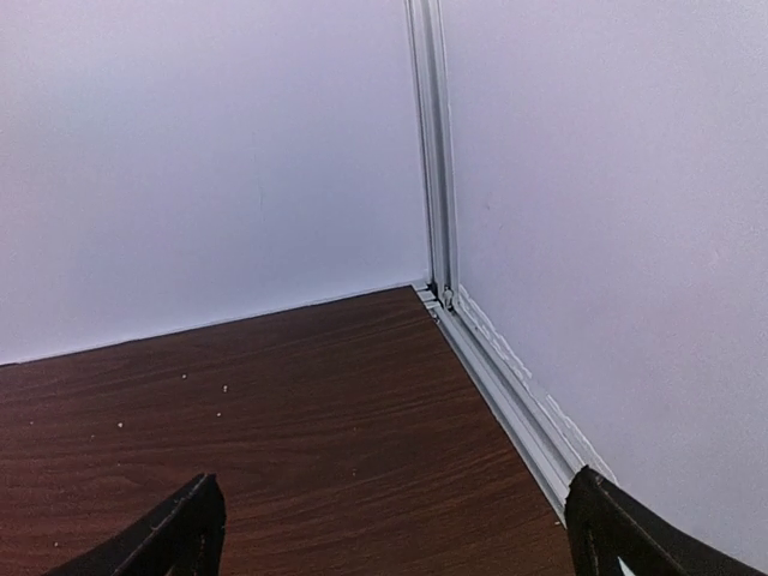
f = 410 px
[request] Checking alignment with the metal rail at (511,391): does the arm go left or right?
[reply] right
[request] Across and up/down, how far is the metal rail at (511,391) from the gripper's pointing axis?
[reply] right by 0.098 m, then down by 0.120 m
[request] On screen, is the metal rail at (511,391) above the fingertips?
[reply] yes
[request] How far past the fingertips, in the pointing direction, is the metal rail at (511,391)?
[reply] roughly 0.194 m
